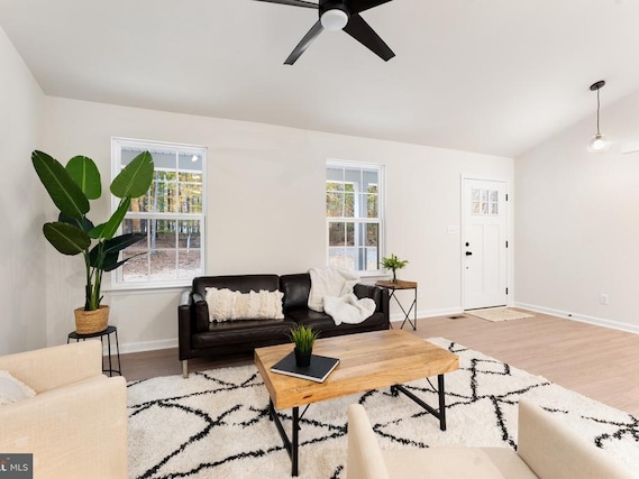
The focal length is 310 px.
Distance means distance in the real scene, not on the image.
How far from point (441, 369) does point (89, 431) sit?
69.4 inches

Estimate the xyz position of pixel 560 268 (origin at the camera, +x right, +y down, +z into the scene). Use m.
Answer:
(3.66, 0.44, 4.84)

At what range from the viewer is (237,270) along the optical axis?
3681 millimetres

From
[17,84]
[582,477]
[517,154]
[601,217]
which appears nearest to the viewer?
[582,477]

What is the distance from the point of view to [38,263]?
2.85 m

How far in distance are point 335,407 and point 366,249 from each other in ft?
8.72

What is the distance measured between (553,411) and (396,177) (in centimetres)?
323

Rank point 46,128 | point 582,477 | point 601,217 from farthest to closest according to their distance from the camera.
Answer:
point 601,217 → point 46,128 → point 582,477

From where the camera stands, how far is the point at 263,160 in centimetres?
383

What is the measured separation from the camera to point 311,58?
293cm

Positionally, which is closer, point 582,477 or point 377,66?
point 582,477

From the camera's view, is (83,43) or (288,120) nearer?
(83,43)

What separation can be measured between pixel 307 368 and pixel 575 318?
15.6 ft

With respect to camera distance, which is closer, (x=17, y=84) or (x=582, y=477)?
(x=582, y=477)

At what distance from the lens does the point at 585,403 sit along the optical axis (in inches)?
89.1

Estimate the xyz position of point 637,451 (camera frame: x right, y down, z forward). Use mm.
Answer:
(1752, 1172, 1766)

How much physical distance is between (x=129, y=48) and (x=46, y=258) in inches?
82.3

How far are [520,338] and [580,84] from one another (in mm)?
3112

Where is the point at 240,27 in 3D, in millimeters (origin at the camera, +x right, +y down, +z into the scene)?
(-636, -1711, 2527)

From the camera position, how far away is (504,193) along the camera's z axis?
5473 mm

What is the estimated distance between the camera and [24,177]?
8.47 feet

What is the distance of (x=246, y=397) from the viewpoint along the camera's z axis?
2319 mm

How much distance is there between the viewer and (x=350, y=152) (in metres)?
4.32
